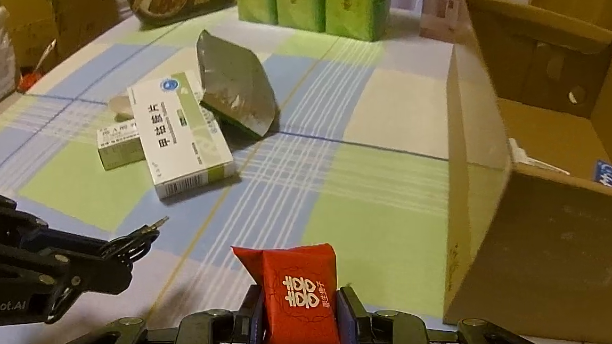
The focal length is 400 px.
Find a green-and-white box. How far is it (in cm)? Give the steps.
Location: (184, 146)
Edges: (141, 144), (215, 119)
Size in the image = sqrt((215 - 141)^2 + (144 - 119)^2) = 78 px
Physical size ≈ 6.9 cm
Depth = focal length * physical size / size in the image = 400 * 6.9 / 78 = 35.4 cm
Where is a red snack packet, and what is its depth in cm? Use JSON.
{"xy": [296, 280], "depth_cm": 13.9}
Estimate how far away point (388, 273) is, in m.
0.273
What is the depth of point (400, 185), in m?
0.339
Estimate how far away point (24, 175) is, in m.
0.357
